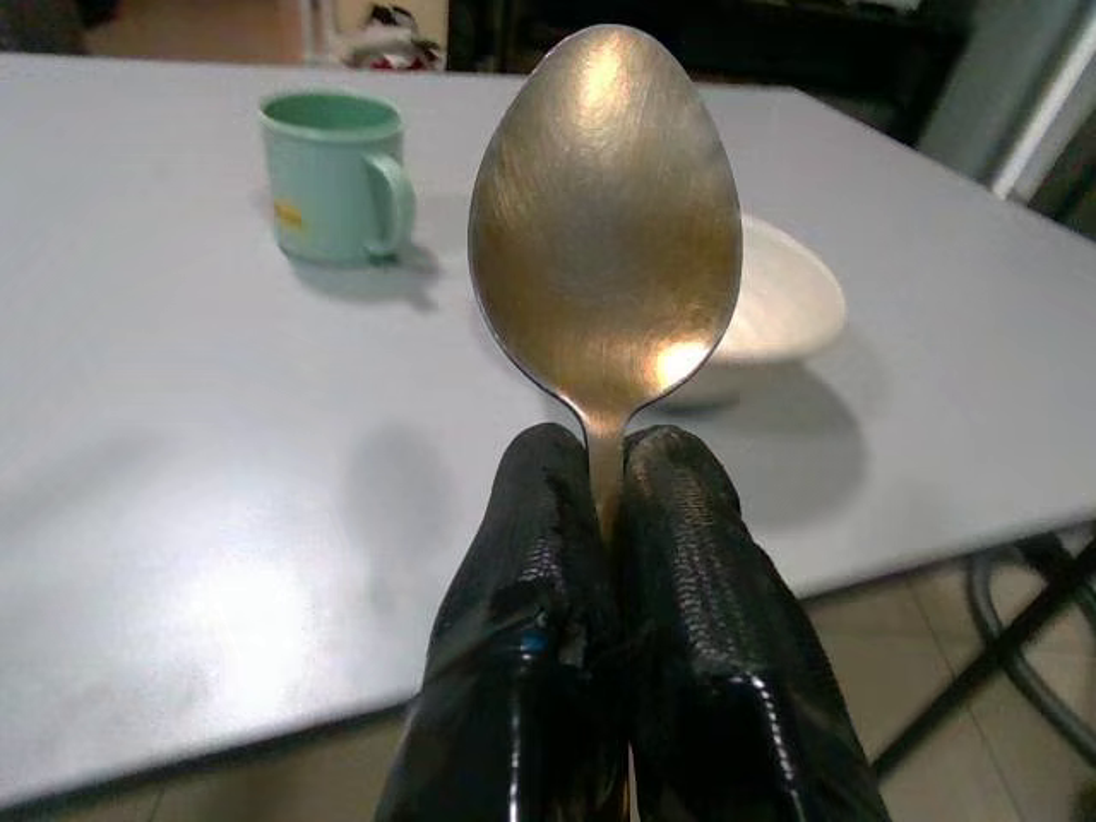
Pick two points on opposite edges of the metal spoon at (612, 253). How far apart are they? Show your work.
Actual size ≈ 4.8 cm
Edge pixels: (493, 331), (731, 176)
Apparent size = √((731 − 493)² + (331 − 176)²) = 284 px
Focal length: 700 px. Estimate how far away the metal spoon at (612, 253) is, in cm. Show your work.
Depth = focal length × actual size ÷ apparent size = 700 × 4.8 ÷ 284 = 11.8 cm
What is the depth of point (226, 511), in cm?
26.5
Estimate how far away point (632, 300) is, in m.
0.116
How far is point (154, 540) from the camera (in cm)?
25.0
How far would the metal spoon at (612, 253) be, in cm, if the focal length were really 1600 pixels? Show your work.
Depth = focal length × actual size ÷ apparent size = 1600 × 4.8 ÷ 284 = 27.0 cm
